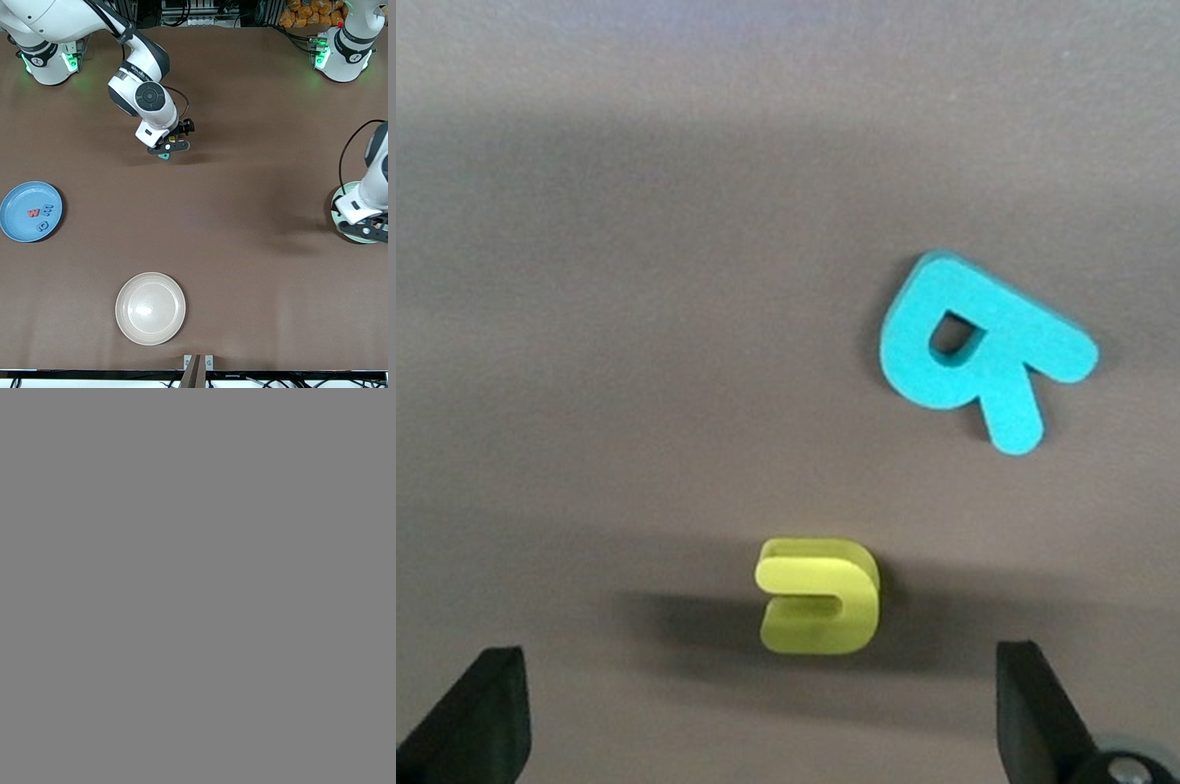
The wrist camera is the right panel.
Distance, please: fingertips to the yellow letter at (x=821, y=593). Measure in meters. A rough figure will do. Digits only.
0.02
